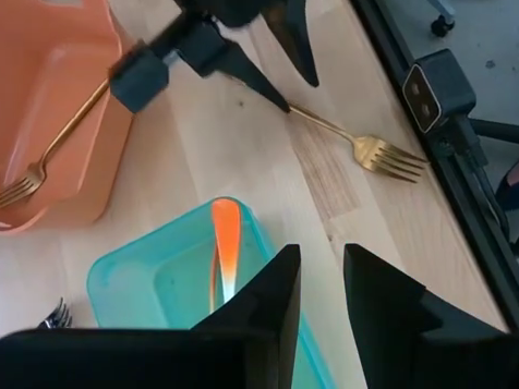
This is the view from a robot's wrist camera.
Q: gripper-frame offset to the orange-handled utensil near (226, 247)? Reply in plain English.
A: The fingertips will meet the orange-handled utensil near (226, 247) after a gripper-frame move of 5 centimeters left, 6 centimeters down and 12 centimeters forward.
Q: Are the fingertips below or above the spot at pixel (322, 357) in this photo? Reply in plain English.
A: The fingertips appear above the spot at pixel (322, 357) in the photo.
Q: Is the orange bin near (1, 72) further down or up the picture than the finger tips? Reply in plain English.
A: The orange bin near (1, 72) is further up in the picture.
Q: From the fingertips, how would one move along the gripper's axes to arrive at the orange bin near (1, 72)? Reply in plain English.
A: To bring the fingertips to the orange bin near (1, 72), the gripper must move 28 centimeters left, 5 centimeters up and 25 centimeters forward.
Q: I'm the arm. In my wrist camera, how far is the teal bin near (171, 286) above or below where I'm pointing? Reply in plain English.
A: In the eye-in-hand camera, the up/down gap between the gripper's aim and the teal bin near (171, 286) is 12 centimeters down.
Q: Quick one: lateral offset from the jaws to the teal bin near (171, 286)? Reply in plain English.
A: The left-right offset of the teal bin near (171, 286) with respect to the end effector is 11 centimeters left.
